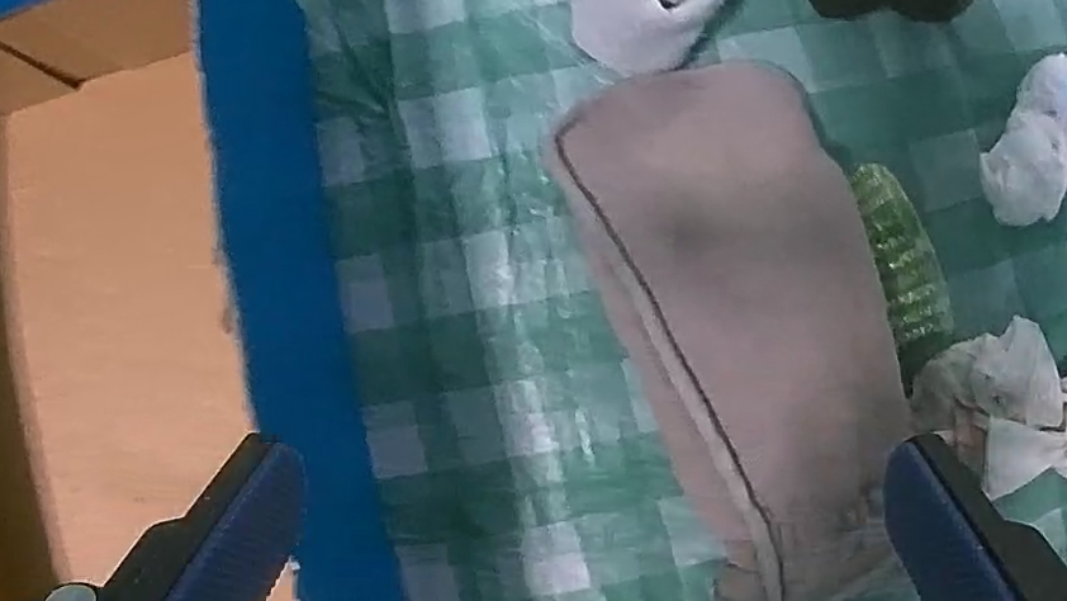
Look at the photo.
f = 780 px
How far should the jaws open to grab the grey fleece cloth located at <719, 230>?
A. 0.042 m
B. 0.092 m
B

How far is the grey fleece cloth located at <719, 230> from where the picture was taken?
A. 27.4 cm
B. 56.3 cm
A

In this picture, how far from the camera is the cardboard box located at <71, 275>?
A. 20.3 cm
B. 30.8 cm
B

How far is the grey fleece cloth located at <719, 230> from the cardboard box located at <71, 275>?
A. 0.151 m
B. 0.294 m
B

